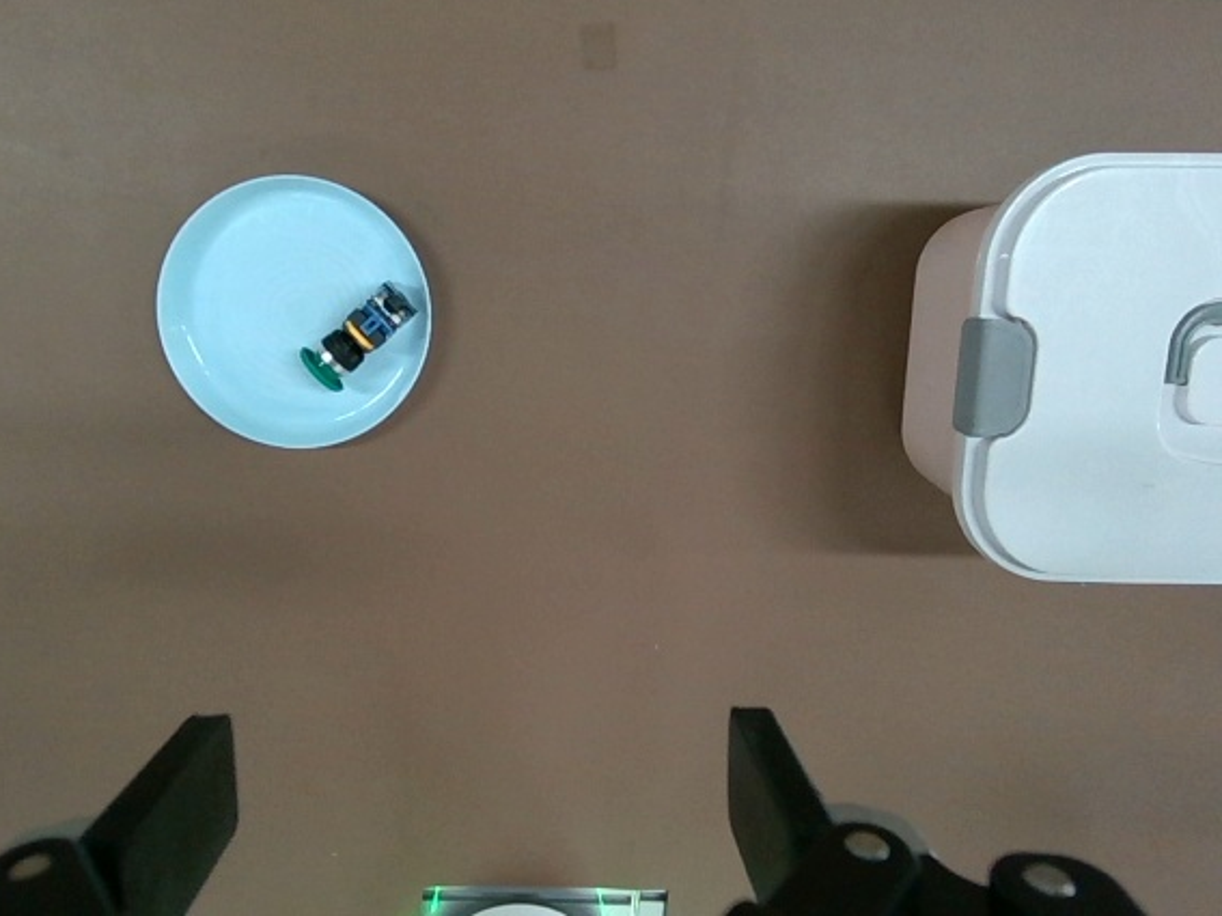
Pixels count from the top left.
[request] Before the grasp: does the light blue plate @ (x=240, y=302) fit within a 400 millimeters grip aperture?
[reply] Yes
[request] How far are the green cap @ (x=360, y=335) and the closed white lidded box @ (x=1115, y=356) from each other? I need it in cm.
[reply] It's about 44.1 centimeters.
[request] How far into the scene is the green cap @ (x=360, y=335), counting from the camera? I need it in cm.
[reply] I'd say 55.3 centimeters.
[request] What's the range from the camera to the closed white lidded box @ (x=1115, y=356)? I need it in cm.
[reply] The depth is 44.5 centimeters.
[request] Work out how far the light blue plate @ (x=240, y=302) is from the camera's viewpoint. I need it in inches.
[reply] 23.0 inches from the camera.
